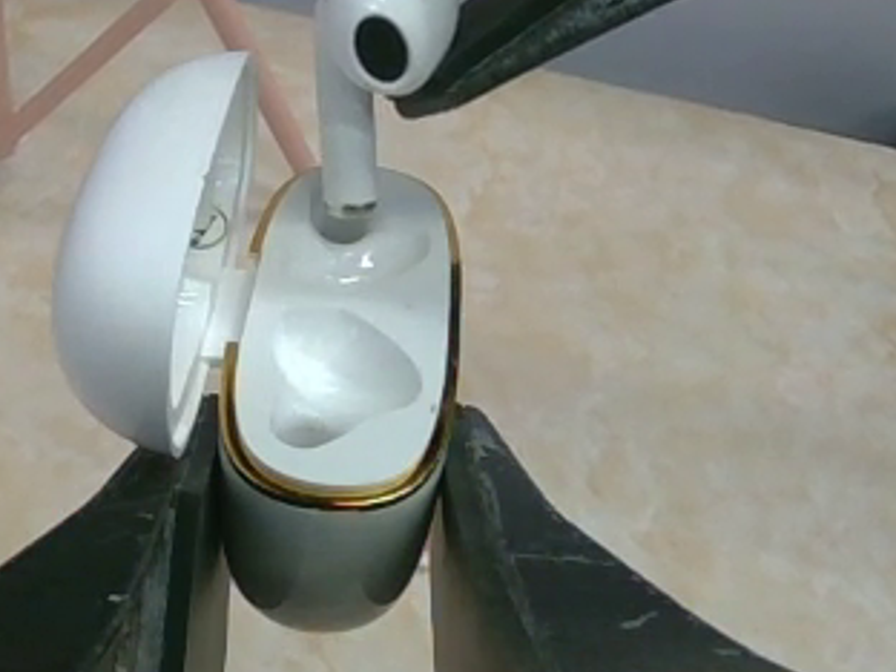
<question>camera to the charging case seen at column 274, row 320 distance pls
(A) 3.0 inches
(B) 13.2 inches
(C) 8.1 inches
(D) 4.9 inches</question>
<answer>D</answer>
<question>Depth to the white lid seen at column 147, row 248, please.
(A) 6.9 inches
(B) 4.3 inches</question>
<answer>B</answer>
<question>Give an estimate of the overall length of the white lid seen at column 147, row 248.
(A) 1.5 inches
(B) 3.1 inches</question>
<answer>A</answer>
